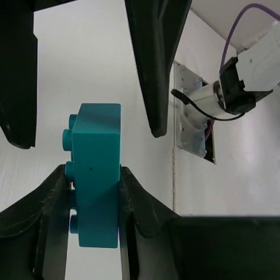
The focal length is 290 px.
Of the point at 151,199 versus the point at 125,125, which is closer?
the point at 151,199

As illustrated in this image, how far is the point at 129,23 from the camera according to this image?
0.09m

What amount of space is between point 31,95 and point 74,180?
45 millimetres

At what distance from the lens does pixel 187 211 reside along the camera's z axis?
0.53 m

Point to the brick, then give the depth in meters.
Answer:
(97, 174), 0.120 meters

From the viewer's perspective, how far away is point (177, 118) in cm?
59.2

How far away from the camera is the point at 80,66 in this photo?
45.0 centimetres

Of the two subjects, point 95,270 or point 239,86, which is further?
point 239,86

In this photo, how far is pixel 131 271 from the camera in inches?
2.87

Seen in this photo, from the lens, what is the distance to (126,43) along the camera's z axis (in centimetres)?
54.7

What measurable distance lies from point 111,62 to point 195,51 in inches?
11.25

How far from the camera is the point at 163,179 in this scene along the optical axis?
51.6 centimetres

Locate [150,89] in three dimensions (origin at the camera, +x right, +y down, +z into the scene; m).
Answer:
(0.003, -0.018, 0.101)

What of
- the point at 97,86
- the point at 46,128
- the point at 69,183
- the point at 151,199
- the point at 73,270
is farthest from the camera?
the point at 97,86

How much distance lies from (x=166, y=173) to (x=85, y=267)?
0.741 feet

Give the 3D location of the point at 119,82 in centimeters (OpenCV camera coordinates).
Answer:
(-3.7, -10.2, 50.4)

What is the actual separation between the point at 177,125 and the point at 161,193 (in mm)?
151

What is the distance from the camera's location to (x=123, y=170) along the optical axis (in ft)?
0.45
